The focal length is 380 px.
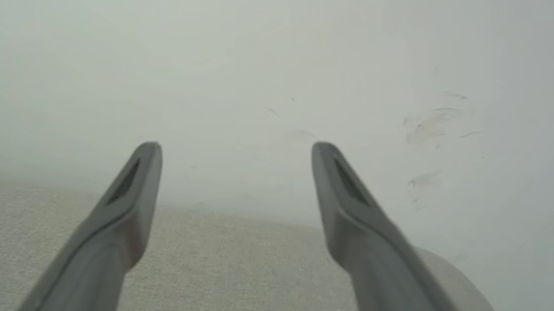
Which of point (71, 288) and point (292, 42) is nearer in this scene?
point (71, 288)

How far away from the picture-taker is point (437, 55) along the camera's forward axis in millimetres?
555

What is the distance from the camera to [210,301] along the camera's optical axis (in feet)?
1.114

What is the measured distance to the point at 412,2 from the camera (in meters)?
0.522

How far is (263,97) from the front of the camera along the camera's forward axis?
0.564 meters

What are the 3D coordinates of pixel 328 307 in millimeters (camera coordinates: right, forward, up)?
(46, 368, -142)

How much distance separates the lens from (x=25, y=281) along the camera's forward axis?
1.003 feet

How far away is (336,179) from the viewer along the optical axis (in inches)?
3.76

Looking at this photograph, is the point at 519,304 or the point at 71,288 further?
the point at 519,304

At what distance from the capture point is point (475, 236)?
69.4 centimetres

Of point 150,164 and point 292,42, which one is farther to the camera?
point 292,42

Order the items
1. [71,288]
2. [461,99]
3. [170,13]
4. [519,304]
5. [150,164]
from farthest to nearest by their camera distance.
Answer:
1. [519,304]
2. [461,99]
3. [170,13]
4. [150,164]
5. [71,288]

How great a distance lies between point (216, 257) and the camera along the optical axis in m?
0.394

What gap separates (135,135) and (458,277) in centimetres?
48.1

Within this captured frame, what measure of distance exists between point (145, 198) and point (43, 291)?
2.9 centimetres

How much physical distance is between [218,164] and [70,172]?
24.6 cm

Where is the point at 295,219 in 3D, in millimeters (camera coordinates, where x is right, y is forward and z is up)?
(29, 658, -107)

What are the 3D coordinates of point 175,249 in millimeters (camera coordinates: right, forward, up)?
(-105, 391, -98)

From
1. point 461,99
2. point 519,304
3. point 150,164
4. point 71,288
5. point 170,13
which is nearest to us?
point 71,288

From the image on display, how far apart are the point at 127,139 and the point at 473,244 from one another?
61.3 centimetres

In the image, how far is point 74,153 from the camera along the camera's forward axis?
577 mm

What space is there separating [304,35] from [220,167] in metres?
0.241

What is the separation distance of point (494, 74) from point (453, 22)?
0.102 m
